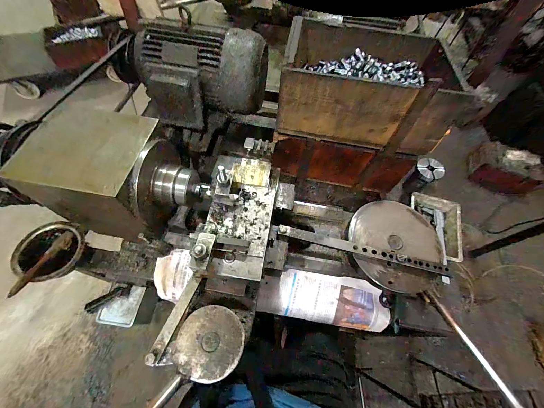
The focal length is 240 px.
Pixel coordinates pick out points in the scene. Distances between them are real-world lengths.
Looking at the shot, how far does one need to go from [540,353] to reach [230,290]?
5.361 feet

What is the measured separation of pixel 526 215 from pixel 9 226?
99.47 inches

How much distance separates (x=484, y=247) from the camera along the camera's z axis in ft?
4.111

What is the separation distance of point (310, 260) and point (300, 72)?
1.178ft

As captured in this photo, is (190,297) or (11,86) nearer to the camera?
(190,297)

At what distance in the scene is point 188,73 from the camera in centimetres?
52.3

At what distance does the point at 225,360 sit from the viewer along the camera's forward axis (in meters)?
0.348

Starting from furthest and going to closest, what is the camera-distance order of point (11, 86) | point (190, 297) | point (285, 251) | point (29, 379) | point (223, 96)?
point (11, 86) → point (29, 379) → point (223, 96) → point (285, 251) → point (190, 297)

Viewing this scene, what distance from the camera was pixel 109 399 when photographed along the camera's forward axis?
1008 millimetres

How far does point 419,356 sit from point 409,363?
0.056m

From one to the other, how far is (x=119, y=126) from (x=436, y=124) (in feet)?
1.930

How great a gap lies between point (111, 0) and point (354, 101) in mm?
800

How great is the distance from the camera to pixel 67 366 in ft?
3.427

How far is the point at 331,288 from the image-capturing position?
53.7cm

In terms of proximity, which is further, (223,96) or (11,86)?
(11,86)

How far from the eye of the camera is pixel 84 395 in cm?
99.5

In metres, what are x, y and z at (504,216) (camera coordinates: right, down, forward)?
(1.188, 0.065, 1.220)

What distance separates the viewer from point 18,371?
3.364 feet

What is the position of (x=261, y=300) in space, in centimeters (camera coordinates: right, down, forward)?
(-2.3, 21.9, 54.1)

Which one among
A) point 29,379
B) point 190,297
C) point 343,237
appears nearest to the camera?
point 190,297

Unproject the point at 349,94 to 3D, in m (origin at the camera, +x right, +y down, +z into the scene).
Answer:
(0.148, -0.208, 0.455)

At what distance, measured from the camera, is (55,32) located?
1.648 meters

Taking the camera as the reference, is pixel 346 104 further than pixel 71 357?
No
